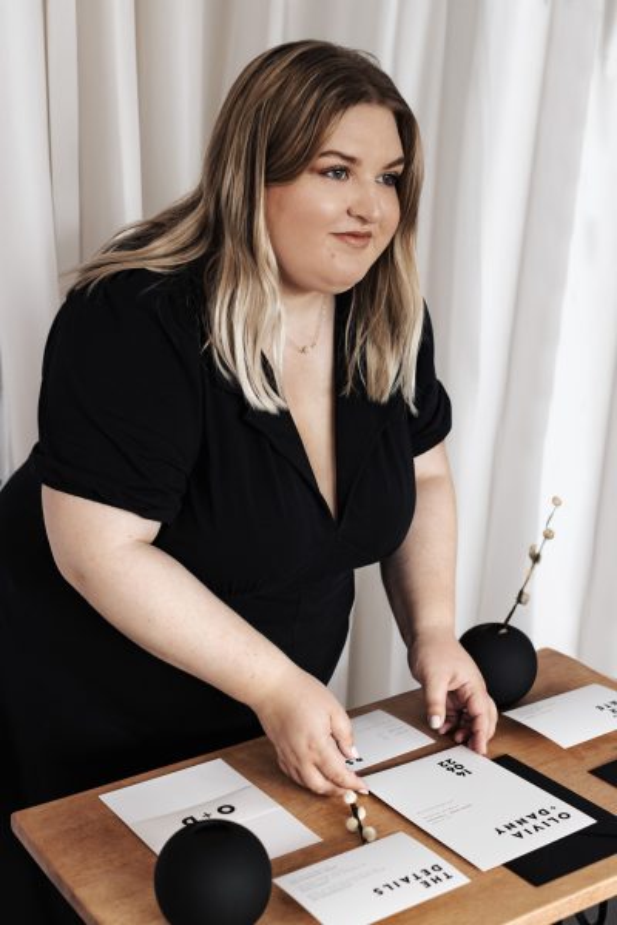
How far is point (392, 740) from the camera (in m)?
1.42
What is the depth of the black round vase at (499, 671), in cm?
147.2
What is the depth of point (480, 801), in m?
1.26
